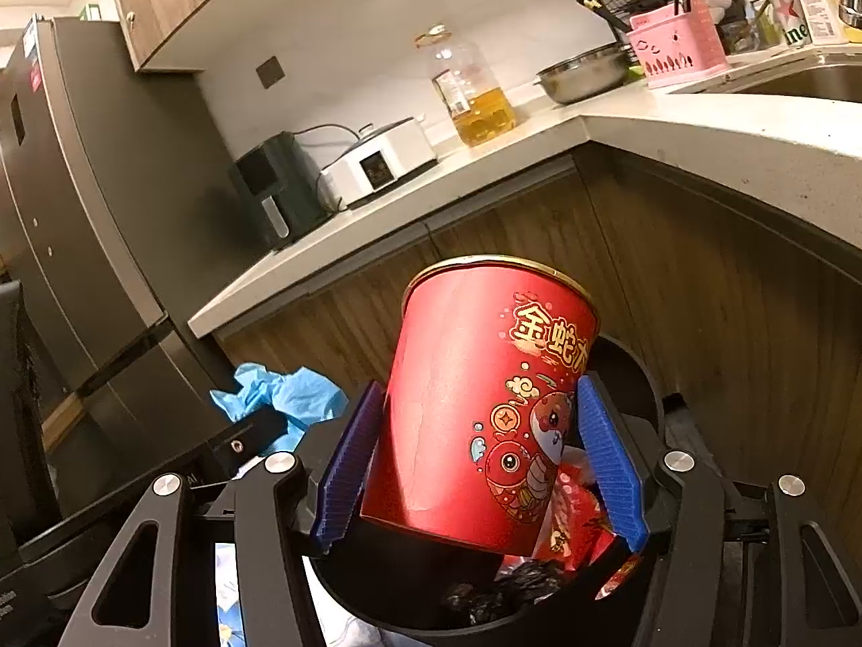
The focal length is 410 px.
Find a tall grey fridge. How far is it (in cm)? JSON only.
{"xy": [139, 162], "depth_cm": 75.5}
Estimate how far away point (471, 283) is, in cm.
11.9
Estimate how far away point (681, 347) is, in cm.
71.2
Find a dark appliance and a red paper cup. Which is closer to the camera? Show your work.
Dark appliance: at (276, 189), depth ≈ 101.1 cm
Red paper cup: at (496, 337), depth ≈ 10.9 cm
Depths: 10.9 < 101.1
Closer to the camera: red paper cup
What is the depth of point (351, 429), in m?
0.09
